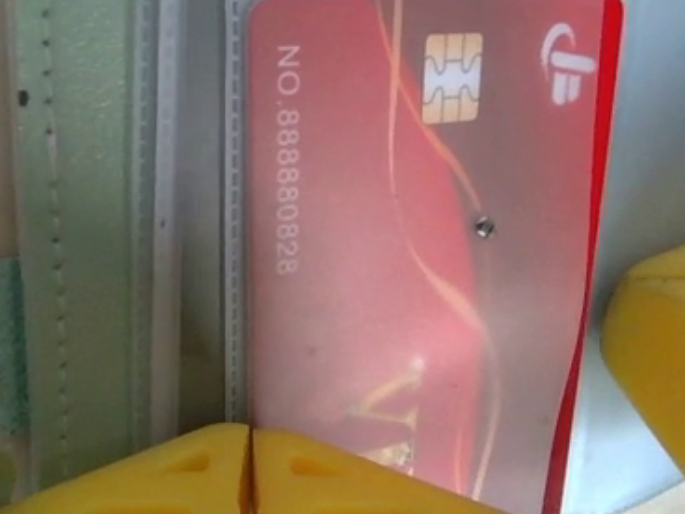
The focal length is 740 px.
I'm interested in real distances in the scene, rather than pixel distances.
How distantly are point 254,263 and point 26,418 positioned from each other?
0.03 metres

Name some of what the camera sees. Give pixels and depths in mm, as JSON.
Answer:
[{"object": "card holder", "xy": [80, 114], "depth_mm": 73}, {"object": "red card", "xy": [406, 265], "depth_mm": 94}]

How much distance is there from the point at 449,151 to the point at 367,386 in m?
0.03

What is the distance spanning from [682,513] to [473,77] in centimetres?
12.6

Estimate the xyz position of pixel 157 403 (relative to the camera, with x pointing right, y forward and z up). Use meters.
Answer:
(-0.022, 0.087, -0.017)

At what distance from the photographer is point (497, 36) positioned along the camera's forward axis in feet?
0.30

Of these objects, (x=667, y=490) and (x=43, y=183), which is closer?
(x=43, y=183)

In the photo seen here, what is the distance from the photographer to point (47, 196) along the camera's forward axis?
0.07m

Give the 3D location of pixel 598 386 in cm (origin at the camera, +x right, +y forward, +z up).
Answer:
(4.3, 13.3, -2.2)

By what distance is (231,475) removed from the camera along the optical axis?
0.08m

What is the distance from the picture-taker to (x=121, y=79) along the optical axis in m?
0.07

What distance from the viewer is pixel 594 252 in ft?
0.37

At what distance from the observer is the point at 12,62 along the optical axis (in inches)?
2.74

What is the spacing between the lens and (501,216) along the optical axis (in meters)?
0.10

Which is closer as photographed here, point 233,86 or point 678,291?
point 233,86

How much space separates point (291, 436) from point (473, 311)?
0.101ft

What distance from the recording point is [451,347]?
0.335ft

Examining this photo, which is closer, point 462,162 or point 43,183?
point 43,183
